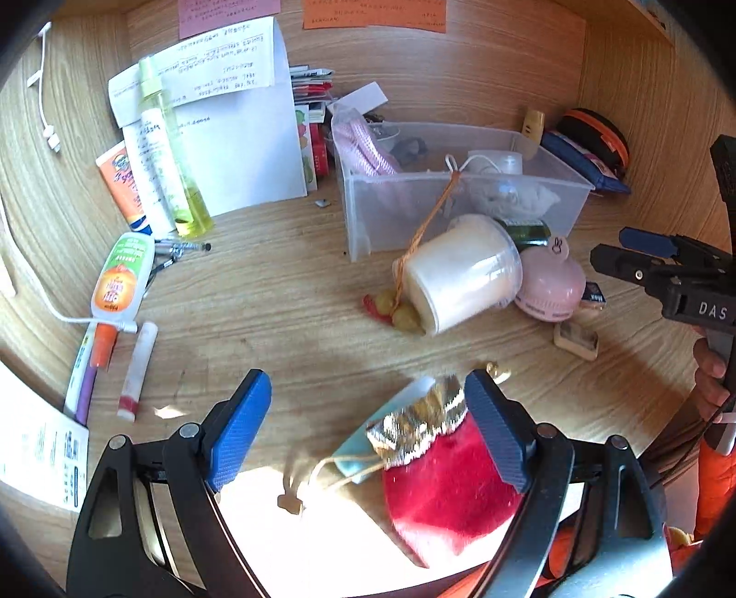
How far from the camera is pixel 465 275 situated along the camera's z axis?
0.504 ft

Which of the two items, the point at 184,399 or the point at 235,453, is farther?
the point at 184,399

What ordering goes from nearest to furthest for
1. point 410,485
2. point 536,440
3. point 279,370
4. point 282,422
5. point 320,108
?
1. point 536,440
2. point 410,485
3. point 282,422
4. point 279,370
5. point 320,108

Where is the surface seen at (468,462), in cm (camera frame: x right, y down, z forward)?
(5.0, 8.3, 11.8)

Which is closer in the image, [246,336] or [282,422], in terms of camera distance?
[282,422]

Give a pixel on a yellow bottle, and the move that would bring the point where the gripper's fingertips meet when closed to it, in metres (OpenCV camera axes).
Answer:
(180, 184), offset (-0.194, -0.151, 0.097)

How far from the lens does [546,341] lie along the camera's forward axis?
0.590ft

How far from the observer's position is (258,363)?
0.577 feet

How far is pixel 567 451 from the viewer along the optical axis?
55 mm

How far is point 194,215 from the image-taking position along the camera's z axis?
25.9cm

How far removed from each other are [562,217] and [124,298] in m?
0.440

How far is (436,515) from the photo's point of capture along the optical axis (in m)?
0.104

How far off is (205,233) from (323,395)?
0.238 metres

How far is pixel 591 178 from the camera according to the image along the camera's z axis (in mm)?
305

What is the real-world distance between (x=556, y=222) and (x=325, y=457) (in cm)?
29.8

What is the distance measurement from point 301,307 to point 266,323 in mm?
29

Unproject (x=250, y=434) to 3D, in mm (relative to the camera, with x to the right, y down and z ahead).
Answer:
(-42, 48, 86)

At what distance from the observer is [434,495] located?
0.363ft
